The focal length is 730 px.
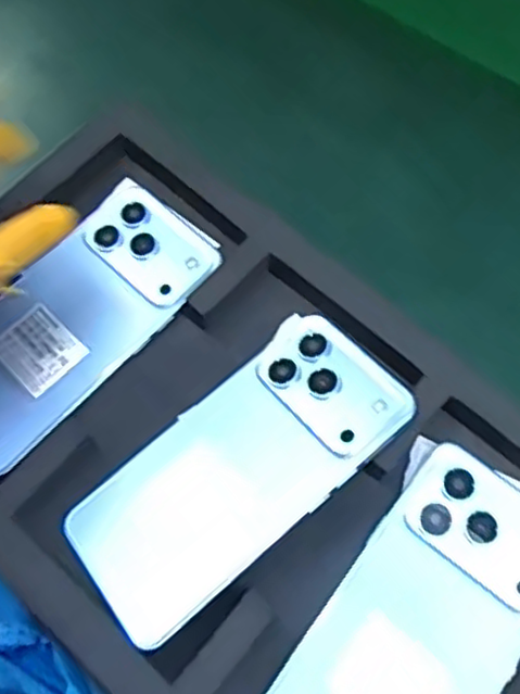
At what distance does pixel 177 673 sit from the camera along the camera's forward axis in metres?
0.32

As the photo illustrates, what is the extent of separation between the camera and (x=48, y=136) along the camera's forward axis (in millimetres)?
477

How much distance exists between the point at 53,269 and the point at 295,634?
221mm

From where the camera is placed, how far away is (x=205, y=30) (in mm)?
473

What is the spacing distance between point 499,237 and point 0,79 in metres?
0.34

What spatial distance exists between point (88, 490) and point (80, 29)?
30.8 centimetres

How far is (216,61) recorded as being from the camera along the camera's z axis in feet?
1.56

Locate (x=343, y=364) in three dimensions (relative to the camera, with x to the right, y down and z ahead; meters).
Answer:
(0.041, 0.007, 0.368)

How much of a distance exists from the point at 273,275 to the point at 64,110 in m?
0.20

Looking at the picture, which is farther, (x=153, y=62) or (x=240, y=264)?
(x=153, y=62)

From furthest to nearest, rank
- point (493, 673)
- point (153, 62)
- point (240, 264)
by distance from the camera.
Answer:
point (153, 62), point (240, 264), point (493, 673)

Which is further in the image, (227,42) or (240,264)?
(227,42)

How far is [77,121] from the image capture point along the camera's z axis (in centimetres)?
47.7

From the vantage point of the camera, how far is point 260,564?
337 millimetres

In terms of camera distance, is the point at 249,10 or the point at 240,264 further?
the point at 249,10

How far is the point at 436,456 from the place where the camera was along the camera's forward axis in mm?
367

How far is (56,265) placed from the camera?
0.40m

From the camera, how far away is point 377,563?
35.2cm

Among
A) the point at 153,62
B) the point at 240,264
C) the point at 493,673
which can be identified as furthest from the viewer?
the point at 153,62

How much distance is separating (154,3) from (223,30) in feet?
0.16

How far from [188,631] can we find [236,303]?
0.526 feet

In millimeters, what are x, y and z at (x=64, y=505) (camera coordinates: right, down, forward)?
(-93, 73, 353)

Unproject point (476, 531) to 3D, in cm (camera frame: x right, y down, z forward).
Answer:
(9.9, 8.3, 35.5)
